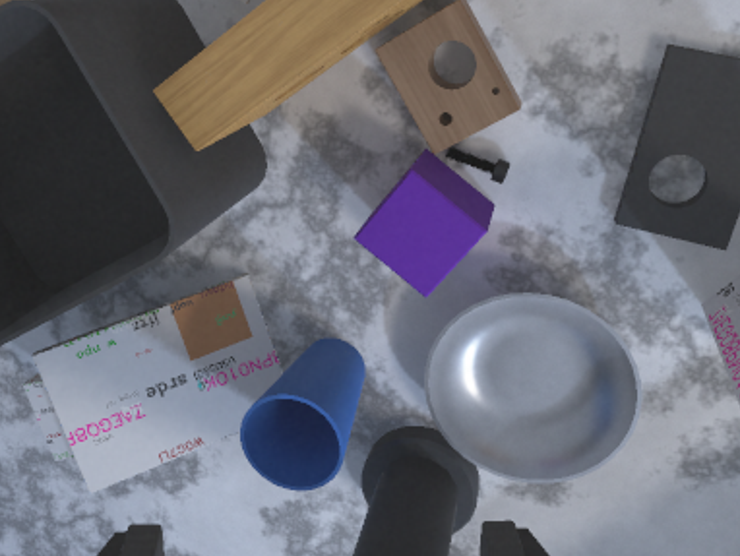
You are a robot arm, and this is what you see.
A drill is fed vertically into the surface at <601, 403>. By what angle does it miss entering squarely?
36 deg
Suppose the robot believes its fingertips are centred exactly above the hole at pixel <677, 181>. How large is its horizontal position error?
120 mm
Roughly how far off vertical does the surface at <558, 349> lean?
90 deg
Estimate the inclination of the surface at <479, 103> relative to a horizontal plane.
0 deg
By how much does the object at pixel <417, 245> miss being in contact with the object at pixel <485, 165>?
5 mm
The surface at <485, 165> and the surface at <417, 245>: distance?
75 mm
